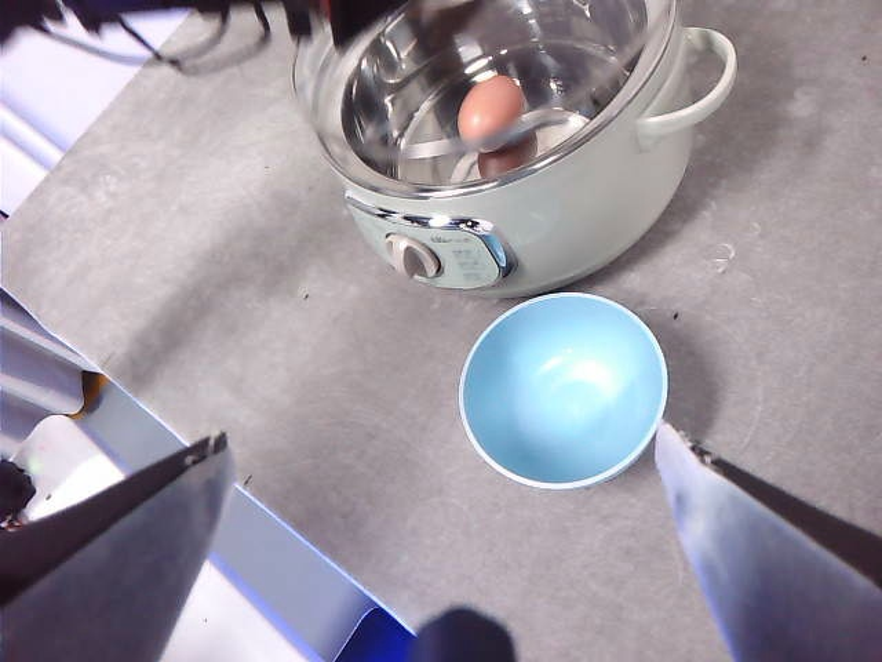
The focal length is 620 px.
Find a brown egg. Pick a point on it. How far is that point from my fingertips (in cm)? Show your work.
Where the fingertips would meet: at (451, 449), depth ≈ 13.4 cm
Brown egg: at (491, 106), depth ≈ 43.1 cm
Ahead = object depth - fingertip depth = 43.1 - 13.4 = 29.7 cm
Right of the fingertips ≈ 2.7 cm
Down from the fingertips ≈ -18.0 cm
Straight-line distance = √(ahead² + right² + down²) = √(29.7² + 2.7² + (-18.0)²) = 34.8 cm
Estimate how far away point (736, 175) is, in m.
0.437
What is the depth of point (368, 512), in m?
0.422
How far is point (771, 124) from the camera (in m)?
0.445
